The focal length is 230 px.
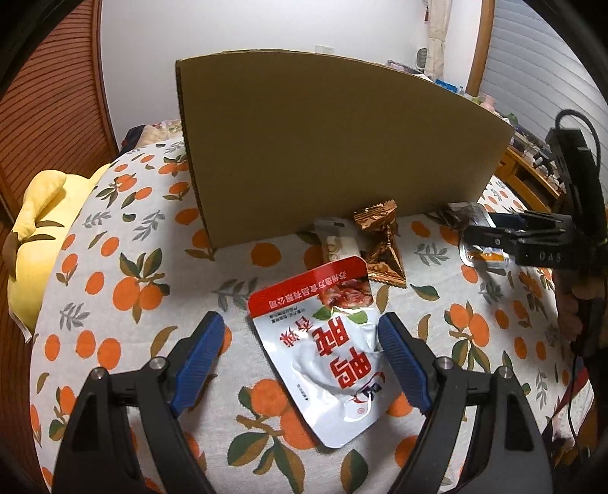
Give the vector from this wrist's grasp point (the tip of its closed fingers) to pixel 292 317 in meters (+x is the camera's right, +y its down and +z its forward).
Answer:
(-0.005, -0.002, -0.015)

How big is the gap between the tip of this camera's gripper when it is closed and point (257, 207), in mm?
69

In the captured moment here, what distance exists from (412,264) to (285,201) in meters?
0.106

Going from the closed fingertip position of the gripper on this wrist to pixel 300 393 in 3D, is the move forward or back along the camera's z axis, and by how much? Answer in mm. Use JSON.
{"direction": "back", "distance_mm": 33}

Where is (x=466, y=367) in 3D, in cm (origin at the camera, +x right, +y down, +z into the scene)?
(10.8, 7.6, 11.2)

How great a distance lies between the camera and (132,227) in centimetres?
16.3

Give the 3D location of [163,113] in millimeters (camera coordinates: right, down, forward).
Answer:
(-1154, -1165, 1441)

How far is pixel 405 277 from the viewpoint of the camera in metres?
0.154

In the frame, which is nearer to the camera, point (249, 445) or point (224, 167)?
point (249, 445)

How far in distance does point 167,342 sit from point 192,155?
102 millimetres

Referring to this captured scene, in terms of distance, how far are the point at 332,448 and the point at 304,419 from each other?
0.074ft

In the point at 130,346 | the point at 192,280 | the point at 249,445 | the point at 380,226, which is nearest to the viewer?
the point at 249,445

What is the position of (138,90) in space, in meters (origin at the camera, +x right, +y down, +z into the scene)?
(-1.309, -1.300, 1.176)

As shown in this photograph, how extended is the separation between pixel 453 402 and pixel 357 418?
0.055 m

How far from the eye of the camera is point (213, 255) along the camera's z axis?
0.154 meters

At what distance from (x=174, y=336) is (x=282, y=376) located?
0.066m

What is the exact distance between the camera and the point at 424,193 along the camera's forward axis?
18.4 centimetres

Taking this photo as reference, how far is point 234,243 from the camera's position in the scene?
0.521 ft

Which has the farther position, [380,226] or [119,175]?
[119,175]

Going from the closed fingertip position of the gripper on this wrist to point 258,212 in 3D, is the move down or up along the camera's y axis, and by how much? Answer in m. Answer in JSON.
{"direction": "up", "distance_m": 0.060}

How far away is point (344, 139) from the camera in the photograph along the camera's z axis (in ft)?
0.390

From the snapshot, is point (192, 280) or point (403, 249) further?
point (403, 249)

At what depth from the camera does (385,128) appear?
0.388 feet

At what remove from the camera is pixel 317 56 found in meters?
0.076

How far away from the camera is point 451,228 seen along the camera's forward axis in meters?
0.202

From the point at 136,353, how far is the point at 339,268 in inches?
5.01

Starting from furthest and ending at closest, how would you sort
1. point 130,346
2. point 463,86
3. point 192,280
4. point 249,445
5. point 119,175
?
point 463,86 > point 119,175 > point 192,280 > point 130,346 > point 249,445
